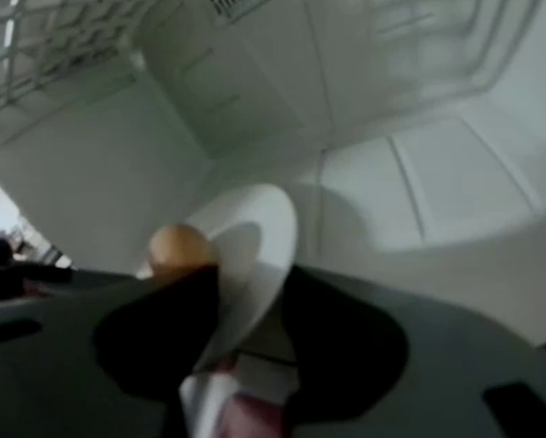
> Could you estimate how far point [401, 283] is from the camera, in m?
0.098
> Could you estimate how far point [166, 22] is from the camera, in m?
0.140
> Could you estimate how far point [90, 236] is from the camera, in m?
0.151
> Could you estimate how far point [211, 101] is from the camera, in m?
0.211
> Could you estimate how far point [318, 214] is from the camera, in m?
0.144
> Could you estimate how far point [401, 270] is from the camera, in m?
0.098
